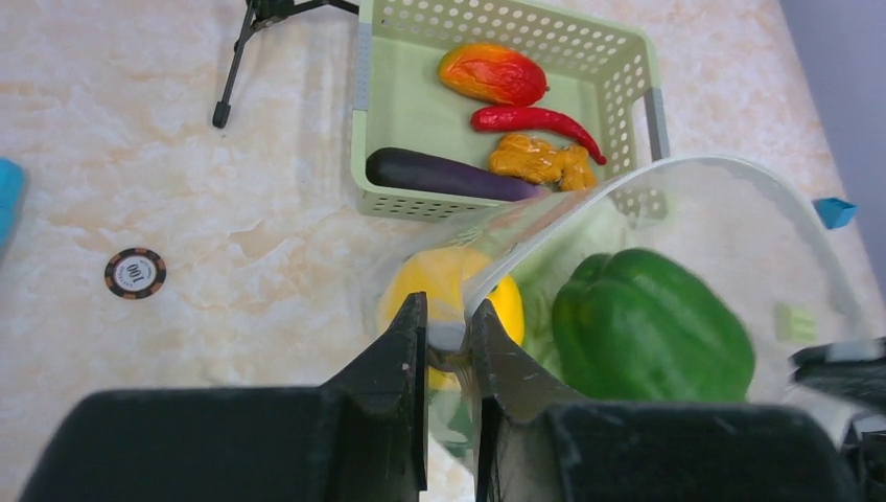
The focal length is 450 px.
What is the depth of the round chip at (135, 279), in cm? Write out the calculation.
Physical size: about 3.8 cm
Opposite edges: (135, 248), (135, 298)
Size in the image = 298 - 248 = 50 px
Depth = focal length * physical size / size in the image = 450 * 3.8 / 50 = 34.2 cm
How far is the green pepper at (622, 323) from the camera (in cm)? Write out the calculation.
Physical size: about 7.5 cm
Opposite edges: (552, 323), (742, 325)
Size in the image = sqrt((742 - 552)^2 + (325 - 323)^2) = 190 px
Depth = focal length * physical size / size in the image = 450 * 7.5 / 190 = 17.8 cm
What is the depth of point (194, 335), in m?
0.343
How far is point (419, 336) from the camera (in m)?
0.115
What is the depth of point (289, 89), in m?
0.414
